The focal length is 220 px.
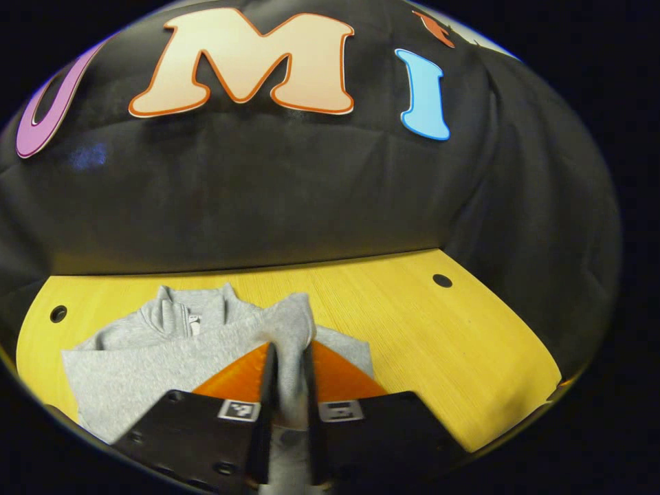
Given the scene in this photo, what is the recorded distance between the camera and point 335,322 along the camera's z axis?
0.324m

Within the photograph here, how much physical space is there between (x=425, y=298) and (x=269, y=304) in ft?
0.978

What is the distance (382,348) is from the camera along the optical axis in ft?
0.953

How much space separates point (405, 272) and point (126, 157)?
581 millimetres

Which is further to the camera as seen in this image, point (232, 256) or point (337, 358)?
point (232, 256)

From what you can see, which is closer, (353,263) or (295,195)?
(295,195)

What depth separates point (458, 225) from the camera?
0.604m

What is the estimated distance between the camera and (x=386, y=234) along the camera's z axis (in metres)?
0.482

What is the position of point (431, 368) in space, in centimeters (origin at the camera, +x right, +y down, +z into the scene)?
(16.4, 20.3, 26.3)

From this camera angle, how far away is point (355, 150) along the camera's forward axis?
1.099 feet

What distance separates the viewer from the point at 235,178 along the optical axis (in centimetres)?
30.4

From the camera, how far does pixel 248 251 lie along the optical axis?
0.377 meters

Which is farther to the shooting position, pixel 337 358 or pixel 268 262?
pixel 268 262

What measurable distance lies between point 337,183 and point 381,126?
147 mm

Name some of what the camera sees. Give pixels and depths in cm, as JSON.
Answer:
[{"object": "grey zip-neck garment", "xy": [144, 371], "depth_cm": 14.5}, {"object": "black cloth wall", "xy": [268, 199], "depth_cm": 34.0}, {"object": "yellow wooden table", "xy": [460, 357], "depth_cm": 28.3}]

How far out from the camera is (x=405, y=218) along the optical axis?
483 millimetres

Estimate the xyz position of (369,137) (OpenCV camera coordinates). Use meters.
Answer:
(0.075, -0.212, 0.332)

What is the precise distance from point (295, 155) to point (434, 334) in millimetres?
405
